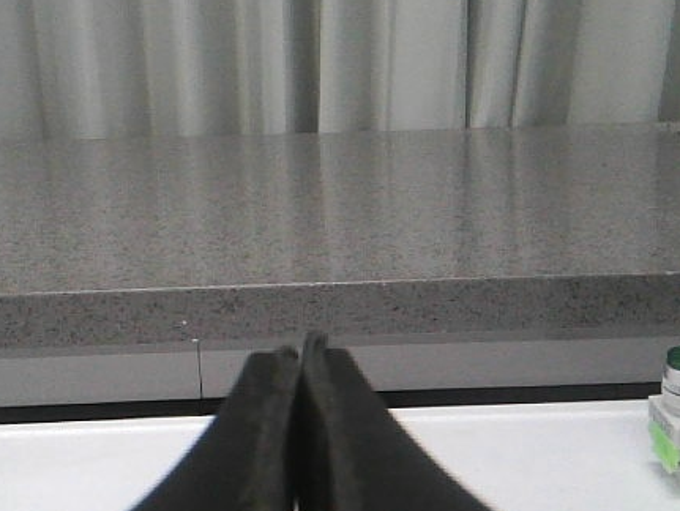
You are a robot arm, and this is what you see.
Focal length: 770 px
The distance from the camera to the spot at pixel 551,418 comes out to 0.540 m.
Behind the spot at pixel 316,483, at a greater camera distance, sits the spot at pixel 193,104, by 1.001 m.
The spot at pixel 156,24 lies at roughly 1.072 m from the camera.
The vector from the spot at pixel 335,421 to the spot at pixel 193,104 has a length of 1.052 m.
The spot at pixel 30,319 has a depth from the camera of 0.512 m.
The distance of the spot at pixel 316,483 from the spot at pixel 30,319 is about 0.460 m.
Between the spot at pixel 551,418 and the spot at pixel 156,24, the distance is 0.797 m.
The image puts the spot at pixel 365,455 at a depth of 0.087 m.
